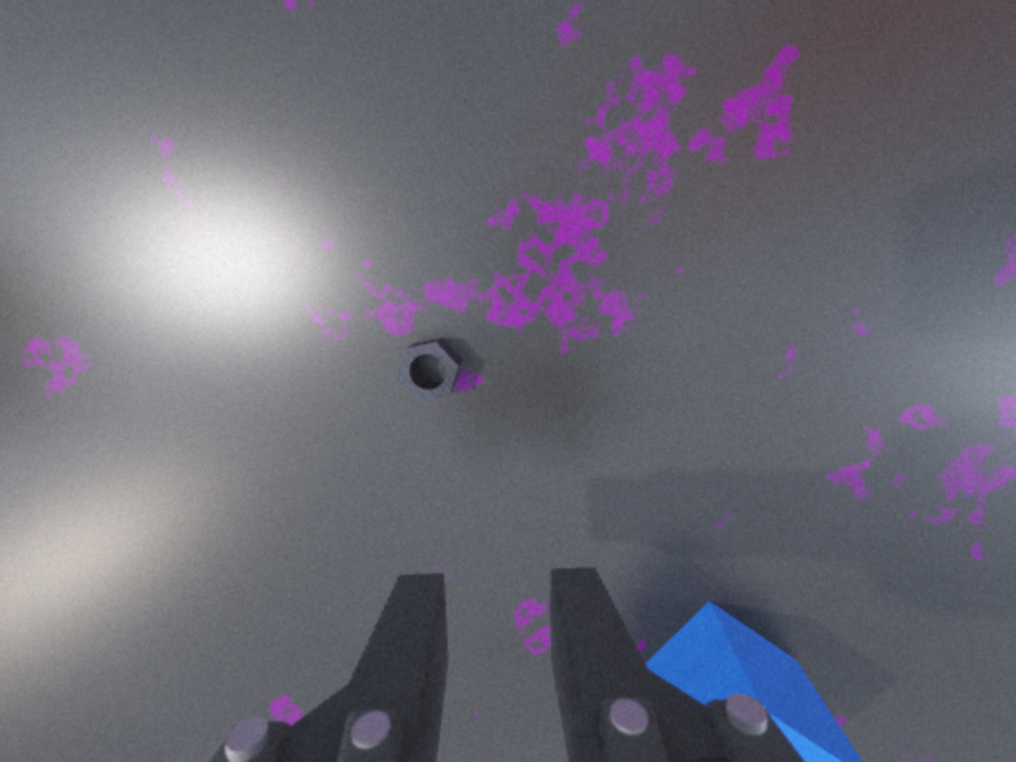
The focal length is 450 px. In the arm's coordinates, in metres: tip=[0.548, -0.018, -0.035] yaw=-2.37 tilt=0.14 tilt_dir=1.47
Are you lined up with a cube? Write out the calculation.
Cube: pixel (756, 670)
Spot straight below the gripper: (512, 493)
Error right in the image ≈ 0.071 m
Error up in the image ≈ -0.043 m
Image right, in the arm's axes = (cos(yaw), sin(yaw)) = (cos(-2.37), sin(-2.37)) = (-0.717, -0.697)
Image up, in the arm's axes = (-sin(yaw), cos(yaw)) = (0.697, -0.717)
Move = error right × image right + error up × image up = 0.071 × (-0.717, -0.697) + (-0.043) × (0.697, -0.717) = (-0.081, -0.019) m
New position = tip + move = (0.548, -0.018) + (-0.081, -0.019) = (0.467, -0.037) m
Distance to move = √((-0.081)² + (-0.019)²) = 0.083 m
Lined up (within 0.02 m)? 0.083 ≥ 0.02, so no
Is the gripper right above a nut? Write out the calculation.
Nut: pixel (418, 380)
Spot straight below the gripper: (512, 493)
Error right in the image ≈ -0.028 m
Error up in the image ≈ 0.040 m
Image right, in the arm's axes = (cos(yaw), sin(yaw)) = (cos(-2.37), sin(-2.37)) = (-0.717, -0.697)
Image up, in the arm's axes = (-sin(yaw), cos(yaw)) = (0.697, -0.717)
Move = error right × image right + error up × image up = -0.028 × (-0.717, -0.697) + 0.040 × (0.697, -0.717) = (0.048, -0.009) m
New position = tip + move = (0.548, -0.018) + (0.048, -0.009) = (0.596, -0.027) m
Distance to move = √(0.048² + (-0.009)²) = 0.049 m
Lined up (within 0.02 m)? 0.049 ≥ 0.02, so no
